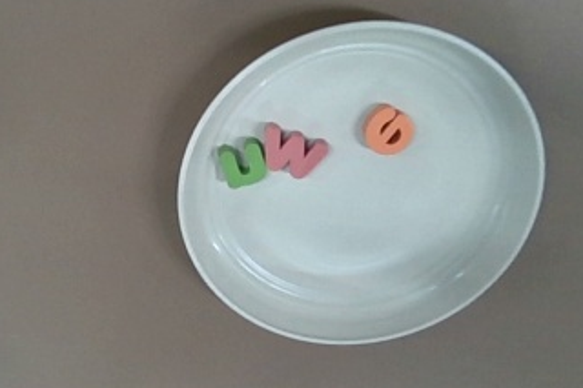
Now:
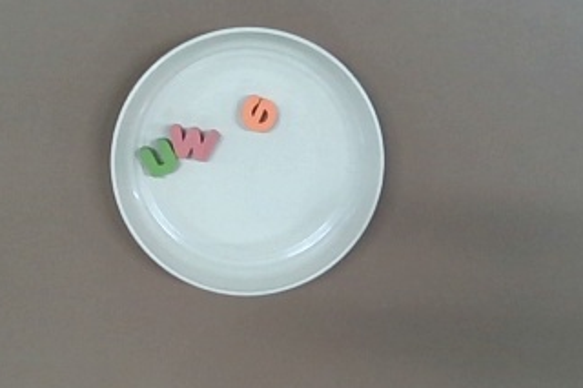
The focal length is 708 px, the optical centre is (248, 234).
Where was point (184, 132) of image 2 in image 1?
[284, 136]
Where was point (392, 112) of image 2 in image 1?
[554, 152]
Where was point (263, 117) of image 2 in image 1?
[393, 137]
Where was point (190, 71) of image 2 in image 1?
[311, 60]
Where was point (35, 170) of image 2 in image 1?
[69, 148]
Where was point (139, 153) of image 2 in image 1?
[217, 153]
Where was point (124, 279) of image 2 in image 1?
[164, 292]
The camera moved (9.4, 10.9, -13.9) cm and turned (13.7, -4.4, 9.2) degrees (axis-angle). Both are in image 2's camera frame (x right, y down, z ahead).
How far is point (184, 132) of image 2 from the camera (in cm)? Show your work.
Same point in image 1: (284, 136)
Lens distortion: small
Without the rotation = (284, 136) rotated by (-13.7, 4.4, -9.2) degrees = (336, 297)
Shift in y = 297 - 132 = 165 px
Pixels from centre = 297 - 234 = 63 px
Depth = (focal length · move down - pixels from centre · move ahead) / shift = (708 · 10.9 - 63 · (-13.9)) / 165 = (7717.2 - (-875.7)) / 165 = 8592.9 / 165 = 52.1 cm
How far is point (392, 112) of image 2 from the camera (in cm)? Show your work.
Same point in image 1: (554, 152)
Lens distortion: small
Without the rotation = (554, 152) rotated by (-13.7, 4.4, -9.2) degrees = (614, 268)
Shift in x = 614 - 392 = 222 px
Pixels from centre = 614 - 248 = 366 px
Depth = (focal length · move right - pixels from centre · move ahead) / shift = (708 · 9.4 - 366 · (-13.9)) / 222 = (6655.2 - (-5087.4)) / 222 = 11742.6 / 222 = 52.9 cm
